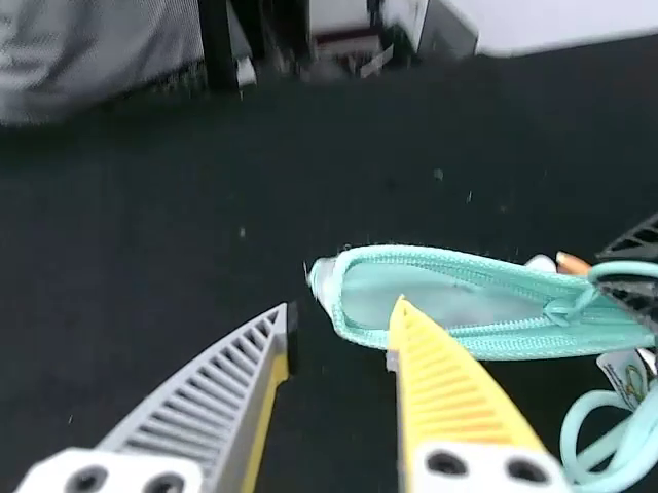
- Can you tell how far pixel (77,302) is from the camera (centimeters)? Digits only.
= 35.0
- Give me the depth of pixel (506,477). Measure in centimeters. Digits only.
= 7.0
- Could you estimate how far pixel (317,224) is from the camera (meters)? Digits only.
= 0.394
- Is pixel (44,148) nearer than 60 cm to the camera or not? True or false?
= true
